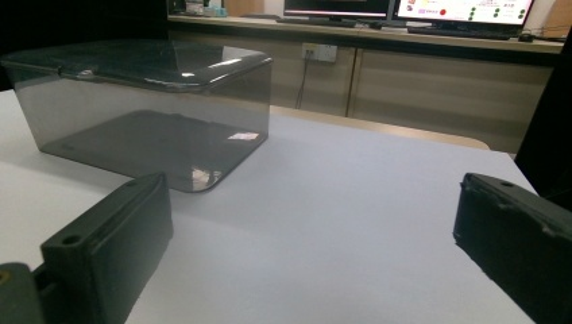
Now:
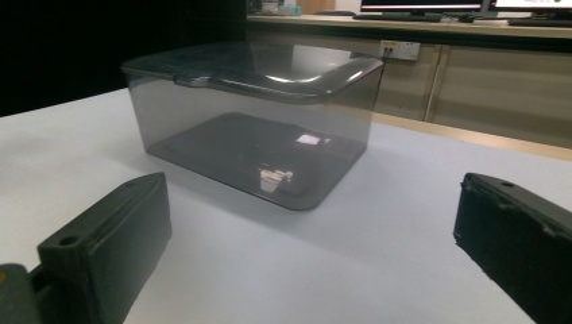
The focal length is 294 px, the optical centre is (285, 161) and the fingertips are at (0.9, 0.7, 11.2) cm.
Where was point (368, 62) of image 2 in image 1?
[258, 58]
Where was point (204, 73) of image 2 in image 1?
[91, 66]
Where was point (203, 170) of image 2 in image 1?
[103, 164]
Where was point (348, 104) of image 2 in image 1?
[236, 95]
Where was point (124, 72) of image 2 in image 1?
[4, 65]
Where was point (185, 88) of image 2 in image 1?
[76, 82]
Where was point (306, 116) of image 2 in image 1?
[189, 104]
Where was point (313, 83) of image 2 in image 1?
[196, 74]
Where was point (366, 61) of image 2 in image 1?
[256, 57]
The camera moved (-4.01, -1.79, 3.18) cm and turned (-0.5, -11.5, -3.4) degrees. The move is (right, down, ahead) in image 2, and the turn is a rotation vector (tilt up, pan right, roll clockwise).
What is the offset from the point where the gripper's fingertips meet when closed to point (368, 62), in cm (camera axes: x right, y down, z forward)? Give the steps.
Match in image 1: (258, 58)
Lens distortion: small
With the camera's turn undone = (258, 58) rotated by (0.5, 11.5, 3.4) degrees = (323, 55)
Disparity in x = 323 - 368 = -45 px
Pixels from centre = 323 - 285 = 38 px
Depth = (focal length · move right - pixels from centre · move ahead) / disparity = (294 · (-4.01) - 38 · 3.18) / (-45) = (-1178.94 - 120.84) / (-45) = -1299.78 / (-45) = 28.9 cm
Right of the camera = (x - centre x) · depth / focal length = (368 - 285) · 28.9 / 294 = 8.2 cm
Down from the camera = (y - centre y) · depth / focal length = (62 - 161) · 28.9 / 294 = -9.7 cm
From the fingertips = (right, down, depth) - fingertips = (8.2, -9.7, 28.9) - (0.9, 0.7, 11.2) = (7.3, -10.4, 17.7) cm
Is that point where the fingertips would close? no
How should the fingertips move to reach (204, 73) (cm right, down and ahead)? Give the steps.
Match in image 1: (91, 66)
Lens distortion: small
With the camera's turn undone = (91, 66) rotated by (0.5, 11.5, 3.4) degrees = (171, 64)
Disparity in x = 171 - 204 = -33 px
Pixels from centre = 171 - 285 = -114 px
Depth = (focal length · move right - pixels from centre · move ahead) / disparity = (294 · (-4.01) - (-114) · 3.18) / (-33) = (-1178.94 - (-362.52)) / (-33) = -816.42 / (-33) = 24.7 cm
Right of the camera = (x - centre x) · depth / focal length = (204 - 285) · 24.7 / 294 = -6.8 cm
Down from the camera = (y - centre y) · depth / focal length = (73 - 161) · 24.7 / 294 = -7.4 cm
From the fingertips = (right, down, depth) - fingertips = (-6.8, -7.4, 24.7) - (0.9, 0.7, 11.2) = (-7.7, -8.1, 13.5) cm
Is that point where the fingertips would close? no
